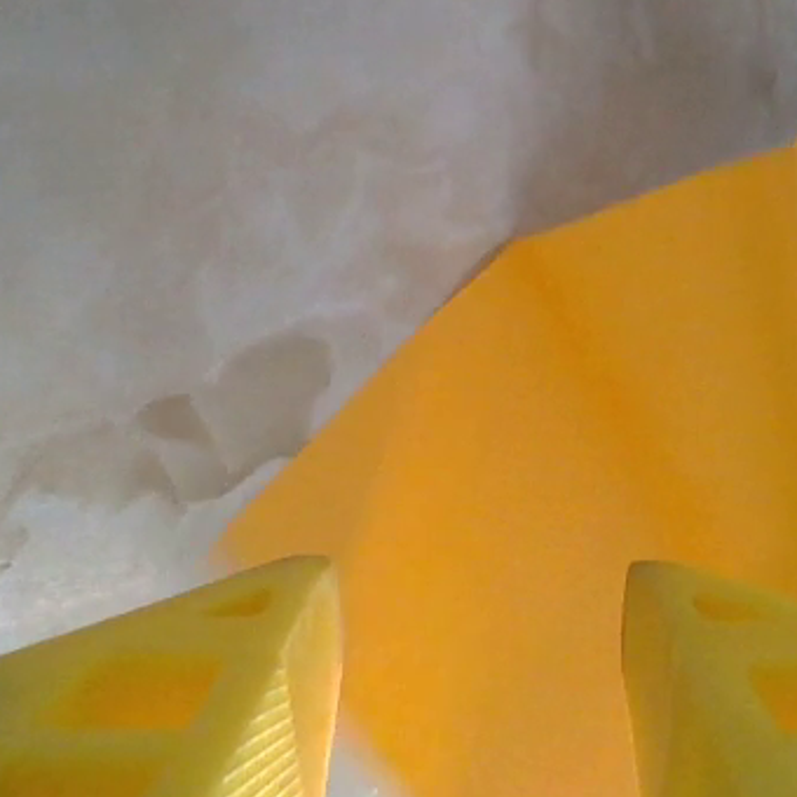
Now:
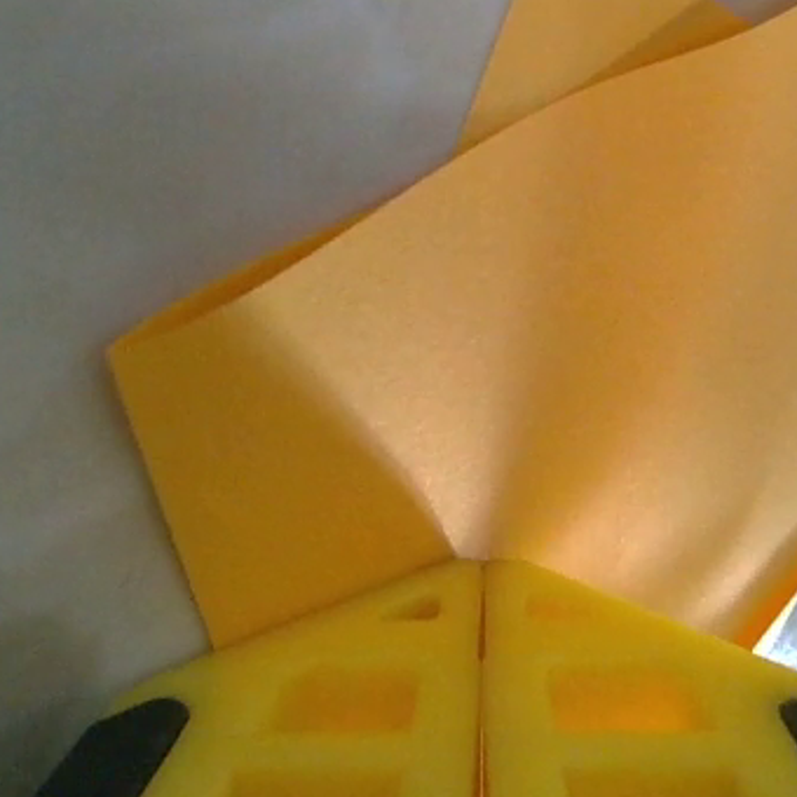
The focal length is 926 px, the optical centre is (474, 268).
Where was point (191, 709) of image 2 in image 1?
on the gripper
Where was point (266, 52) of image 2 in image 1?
[419, 173]
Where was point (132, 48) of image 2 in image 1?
[391, 161]
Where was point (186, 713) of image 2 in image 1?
on the gripper
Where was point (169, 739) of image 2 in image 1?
on the gripper
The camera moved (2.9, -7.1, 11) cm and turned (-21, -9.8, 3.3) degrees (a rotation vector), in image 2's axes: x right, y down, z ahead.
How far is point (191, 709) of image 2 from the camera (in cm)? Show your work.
Match in image 1: it moves with the camera, so can't triangulate
Depth by eye: about 6.3 cm
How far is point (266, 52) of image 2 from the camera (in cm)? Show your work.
Match in image 1: (419, 173)
Lens distortion: small
Corrected for the turn = (419, 173) rotated by (21, 9.8, -3.3) degrees = (566, -204)
Shift in x = 566 - 266 = 300 px
Pixels from centre = 566 - 474 = 92 px
Depth = (focal length * move right - pixels from centre * move ahead) / shift = (926 * 2.9 - 92 * 11) / 300 = (2685.4 - 1012) / 300 = 1673.4 / 300 = 5.6 cm
